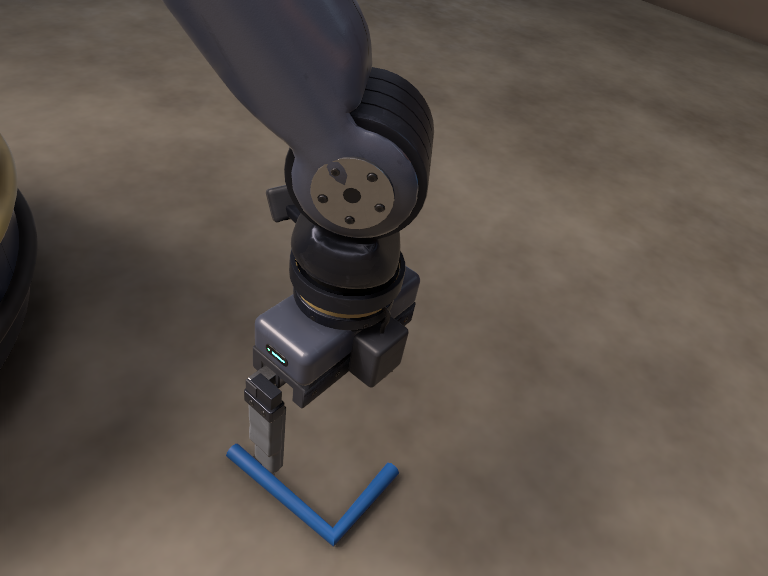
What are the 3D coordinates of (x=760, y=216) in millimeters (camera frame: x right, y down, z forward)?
(672, -128, 1055)

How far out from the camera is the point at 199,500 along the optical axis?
0.545 metres

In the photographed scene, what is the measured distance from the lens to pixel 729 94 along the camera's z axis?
4.769ft

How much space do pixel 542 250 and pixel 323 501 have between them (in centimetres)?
51.4

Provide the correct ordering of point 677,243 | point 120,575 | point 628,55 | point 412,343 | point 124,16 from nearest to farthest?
point 120,575 < point 412,343 < point 677,243 < point 124,16 < point 628,55

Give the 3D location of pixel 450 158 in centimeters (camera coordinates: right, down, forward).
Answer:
(11.8, -22.9, 104.6)

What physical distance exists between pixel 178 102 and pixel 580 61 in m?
0.980

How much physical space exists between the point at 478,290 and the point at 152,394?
43.0 cm

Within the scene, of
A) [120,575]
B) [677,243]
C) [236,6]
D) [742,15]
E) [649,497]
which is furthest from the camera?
[742,15]

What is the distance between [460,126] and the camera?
1137 millimetres

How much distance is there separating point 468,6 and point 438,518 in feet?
4.887

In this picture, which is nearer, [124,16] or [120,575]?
[120,575]

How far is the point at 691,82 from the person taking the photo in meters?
1.475

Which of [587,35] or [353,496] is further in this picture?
[587,35]

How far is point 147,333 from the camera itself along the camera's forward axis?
67.4 cm

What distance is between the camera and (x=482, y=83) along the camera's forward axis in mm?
1293

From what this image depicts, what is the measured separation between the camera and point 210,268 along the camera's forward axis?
763mm

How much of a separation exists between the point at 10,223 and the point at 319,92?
485 mm

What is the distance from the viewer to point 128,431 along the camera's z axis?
0.584m

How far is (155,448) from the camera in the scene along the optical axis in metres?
0.575

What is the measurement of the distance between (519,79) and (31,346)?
1.117 meters

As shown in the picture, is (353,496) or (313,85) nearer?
(313,85)

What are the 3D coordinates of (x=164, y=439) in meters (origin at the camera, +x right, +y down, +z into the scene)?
(-0.217, 0.149, 0.583)
